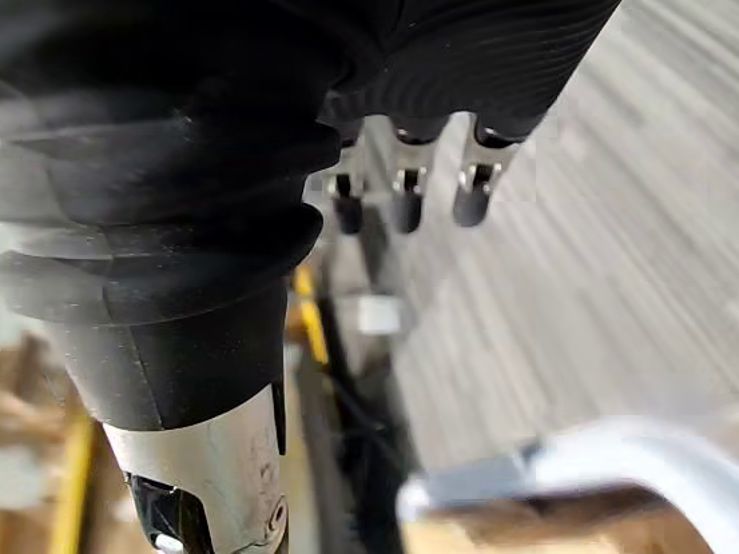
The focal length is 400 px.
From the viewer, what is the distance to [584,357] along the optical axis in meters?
0.79

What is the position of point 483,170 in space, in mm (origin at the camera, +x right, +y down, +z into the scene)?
(42, -40, 152)

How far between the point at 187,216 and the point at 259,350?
29 millimetres

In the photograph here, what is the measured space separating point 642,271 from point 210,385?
2.524ft

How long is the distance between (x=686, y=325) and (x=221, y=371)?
742 millimetres

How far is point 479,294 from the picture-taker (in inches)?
42.25

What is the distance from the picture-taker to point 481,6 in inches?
2.57

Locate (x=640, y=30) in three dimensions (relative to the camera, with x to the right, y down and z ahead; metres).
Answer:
(0.425, -0.388, 0.650)

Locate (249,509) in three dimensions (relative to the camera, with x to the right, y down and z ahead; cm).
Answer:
(-2.6, 5.0, 8.5)

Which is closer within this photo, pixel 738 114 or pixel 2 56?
pixel 2 56

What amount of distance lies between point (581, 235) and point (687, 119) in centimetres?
24.1

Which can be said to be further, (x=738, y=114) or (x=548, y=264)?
(x=548, y=264)

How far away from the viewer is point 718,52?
21.81 inches

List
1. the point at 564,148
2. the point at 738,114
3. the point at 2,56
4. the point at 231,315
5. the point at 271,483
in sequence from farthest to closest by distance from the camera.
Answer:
the point at 564,148 > the point at 738,114 > the point at 271,483 > the point at 231,315 > the point at 2,56

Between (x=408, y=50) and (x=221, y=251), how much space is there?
0.05 m

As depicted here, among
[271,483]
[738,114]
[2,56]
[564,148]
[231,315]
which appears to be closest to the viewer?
[2,56]

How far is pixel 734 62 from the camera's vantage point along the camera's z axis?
1.762 ft

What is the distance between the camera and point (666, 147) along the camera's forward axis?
2.065 feet

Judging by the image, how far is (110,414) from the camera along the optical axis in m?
0.07

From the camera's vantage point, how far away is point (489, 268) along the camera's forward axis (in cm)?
102.7

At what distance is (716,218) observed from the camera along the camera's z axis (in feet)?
1.87

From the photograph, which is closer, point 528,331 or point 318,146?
point 318,146
